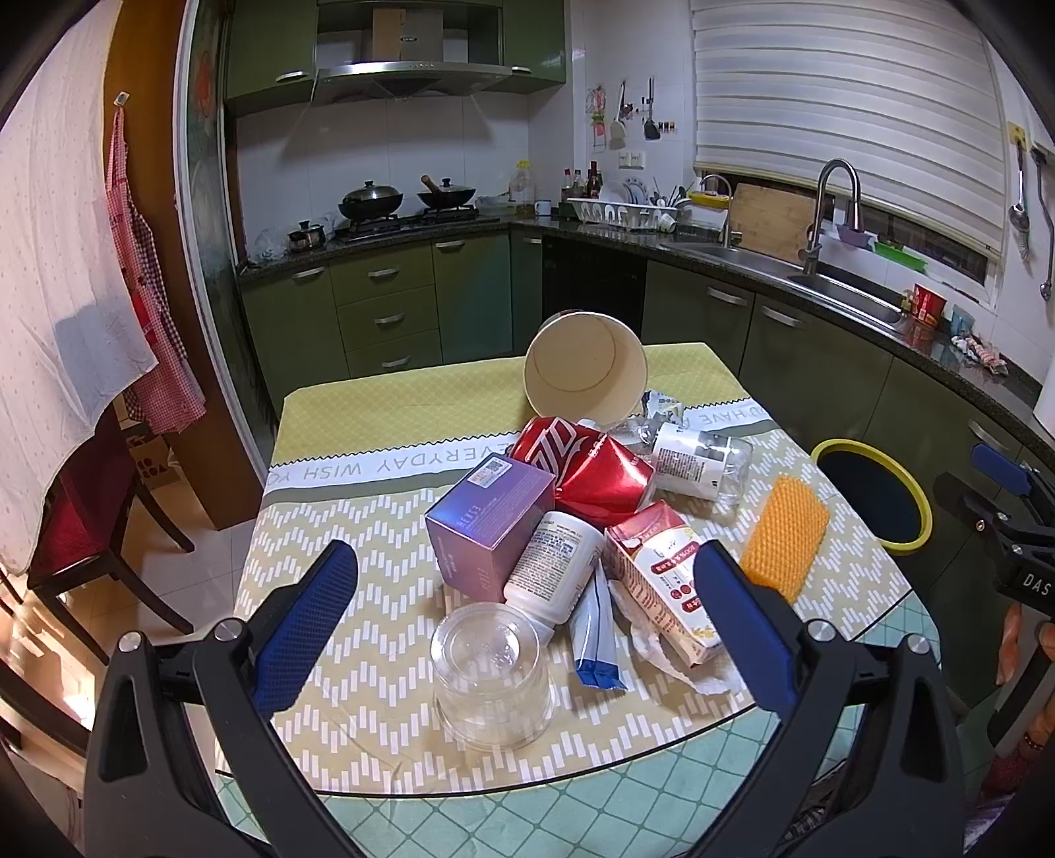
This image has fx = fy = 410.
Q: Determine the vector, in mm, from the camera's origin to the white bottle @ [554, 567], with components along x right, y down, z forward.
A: (20, 85, 249)
